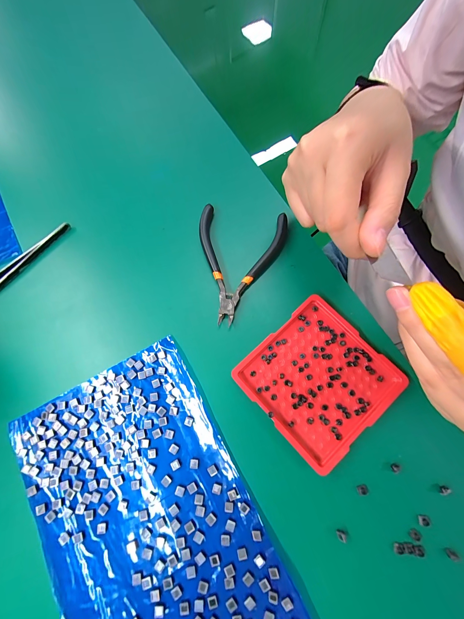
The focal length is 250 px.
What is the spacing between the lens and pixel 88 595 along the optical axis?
175 mm

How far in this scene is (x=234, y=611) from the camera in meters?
0.170

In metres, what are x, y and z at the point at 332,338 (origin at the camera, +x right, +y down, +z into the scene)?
(0.085, 0.025, 0.212)

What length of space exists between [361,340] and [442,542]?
0.148 meters

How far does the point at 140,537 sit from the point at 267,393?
0.138 meters

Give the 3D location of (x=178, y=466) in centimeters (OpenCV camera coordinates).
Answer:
(-4.1, 12.1, 19.3)

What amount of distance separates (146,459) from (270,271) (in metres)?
0.188

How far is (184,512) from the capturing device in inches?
7.33

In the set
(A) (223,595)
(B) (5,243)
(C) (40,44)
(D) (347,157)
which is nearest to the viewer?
(D) (347,157)

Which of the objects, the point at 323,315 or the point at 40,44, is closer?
the point at 323,315

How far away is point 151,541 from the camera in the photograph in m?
0.182

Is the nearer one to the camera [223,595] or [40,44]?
[223,595]

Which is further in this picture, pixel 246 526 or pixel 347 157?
pixel 246 526

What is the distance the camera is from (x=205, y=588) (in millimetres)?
173

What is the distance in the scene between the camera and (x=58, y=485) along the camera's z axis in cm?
19.3

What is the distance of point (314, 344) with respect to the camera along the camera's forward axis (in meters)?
0.212

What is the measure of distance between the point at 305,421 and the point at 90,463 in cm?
17.2

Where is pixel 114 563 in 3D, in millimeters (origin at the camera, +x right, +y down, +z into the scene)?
(-85, 184, 181)

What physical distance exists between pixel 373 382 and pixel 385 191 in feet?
0.468

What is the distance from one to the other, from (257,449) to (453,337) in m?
0.150

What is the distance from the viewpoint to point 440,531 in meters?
0.177

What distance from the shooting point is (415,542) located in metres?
0.176

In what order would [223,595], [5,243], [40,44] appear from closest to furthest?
[223,595] → [5,243] → [40,44]
